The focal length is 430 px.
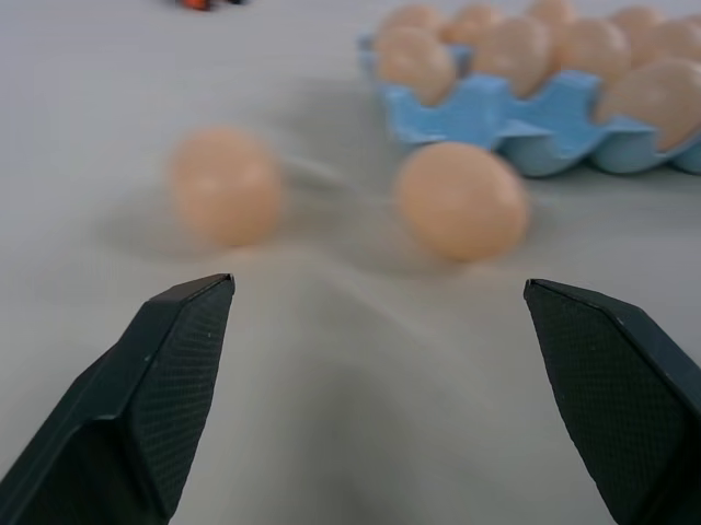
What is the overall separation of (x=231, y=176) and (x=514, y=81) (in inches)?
5.74

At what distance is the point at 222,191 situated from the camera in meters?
0.14

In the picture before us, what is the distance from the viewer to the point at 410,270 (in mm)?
152

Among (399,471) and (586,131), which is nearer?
(399,471)

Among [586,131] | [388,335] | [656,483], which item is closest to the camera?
[656,483]

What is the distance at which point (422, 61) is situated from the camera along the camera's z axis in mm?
204

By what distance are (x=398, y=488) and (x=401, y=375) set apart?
3.0 cm

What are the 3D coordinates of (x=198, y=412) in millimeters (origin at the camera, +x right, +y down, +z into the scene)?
(-28, 28, 79)

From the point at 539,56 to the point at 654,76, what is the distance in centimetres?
5.1

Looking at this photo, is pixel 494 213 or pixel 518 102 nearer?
pixel 494 213

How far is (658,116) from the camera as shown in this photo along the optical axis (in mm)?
185

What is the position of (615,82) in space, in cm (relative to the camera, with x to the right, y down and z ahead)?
(12.5, -8.6, 19.9)

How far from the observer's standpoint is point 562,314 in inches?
3.42

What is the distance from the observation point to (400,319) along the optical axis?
0.13 metres

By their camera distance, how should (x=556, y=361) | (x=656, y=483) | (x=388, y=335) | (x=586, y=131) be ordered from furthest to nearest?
1. (x=586, y=131)
2. (x=388, y=335)
3. (x=556, y=361)
4. (x=656, y=483)

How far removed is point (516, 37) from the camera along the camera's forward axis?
20.5cm

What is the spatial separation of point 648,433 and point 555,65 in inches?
7.81

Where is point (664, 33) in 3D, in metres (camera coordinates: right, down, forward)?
(0.157, -0.115, 0.209)

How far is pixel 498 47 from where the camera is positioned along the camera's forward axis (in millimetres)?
206

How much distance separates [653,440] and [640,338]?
0.049 feet

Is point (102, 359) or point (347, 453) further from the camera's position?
point (347, 453)

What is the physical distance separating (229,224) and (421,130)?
0.346ft

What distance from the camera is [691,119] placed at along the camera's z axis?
0.18 meters
